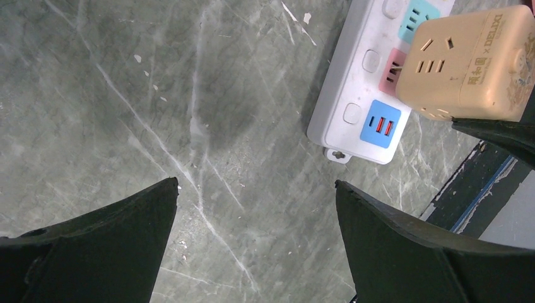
(1) Which sideways direction, left or right, would not bring the gripper nearer to the cube at (469, 63) as the camera sees it?
Solution: Left
(2) If you subtract the horizontal image position of the strip at (353, 95) from that of the cube at (469, 63), measured from the left edge, is the result positive?
Solution: Yes
(3) Would it be wrong to say the strip at (353, 95) is in the left half of the picture?
Solution: Yes
